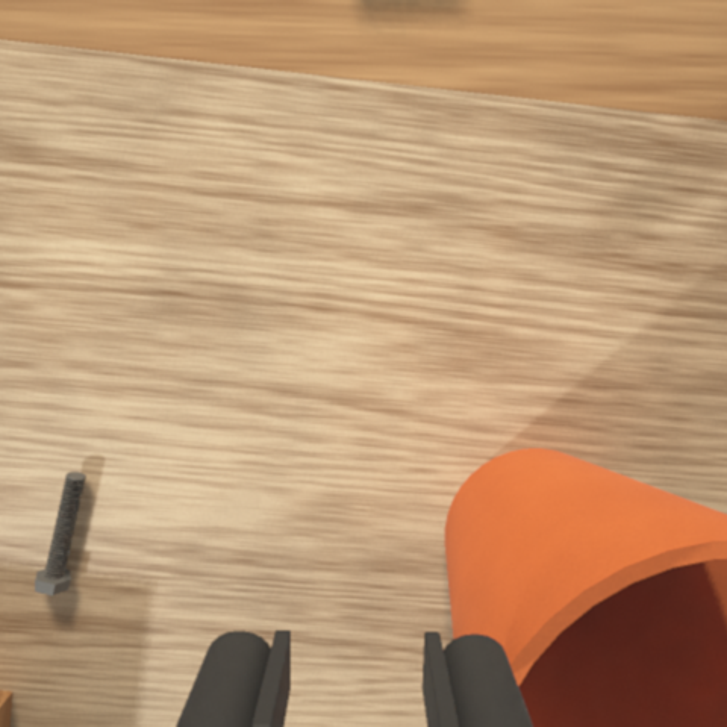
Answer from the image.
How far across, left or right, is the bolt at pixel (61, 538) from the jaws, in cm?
Left 9.4 centimetres.

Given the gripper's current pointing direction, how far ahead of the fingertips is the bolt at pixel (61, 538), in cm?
8.4 centimetres.

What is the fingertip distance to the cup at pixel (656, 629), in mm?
113 millimetres.

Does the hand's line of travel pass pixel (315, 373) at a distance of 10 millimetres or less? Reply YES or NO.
NO.

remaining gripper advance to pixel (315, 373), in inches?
3.8 inches.

